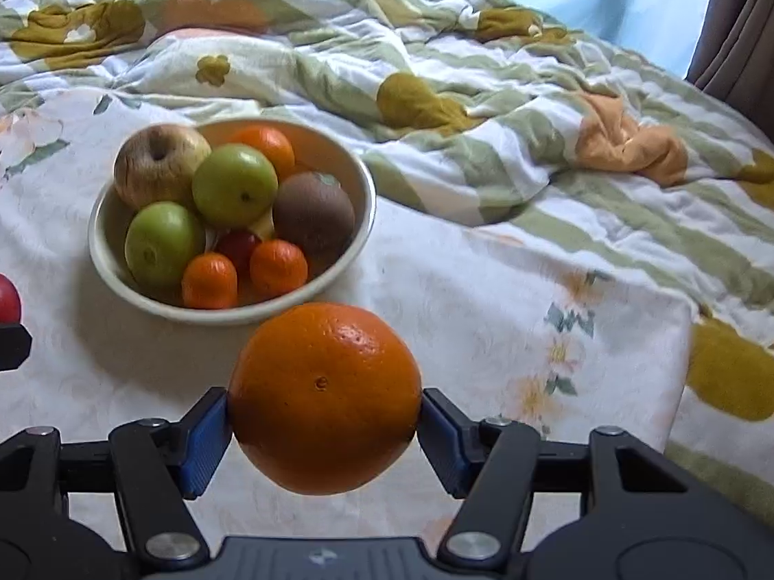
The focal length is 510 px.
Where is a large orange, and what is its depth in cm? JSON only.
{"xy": [323, 401], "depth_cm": 11.5}
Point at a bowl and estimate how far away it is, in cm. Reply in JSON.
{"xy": [315, 153], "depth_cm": 37.9}
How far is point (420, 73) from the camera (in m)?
0.837
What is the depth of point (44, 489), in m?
0.066
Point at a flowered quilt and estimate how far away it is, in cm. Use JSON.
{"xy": [548, 166], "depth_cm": 65.8}
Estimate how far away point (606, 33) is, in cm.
111.9
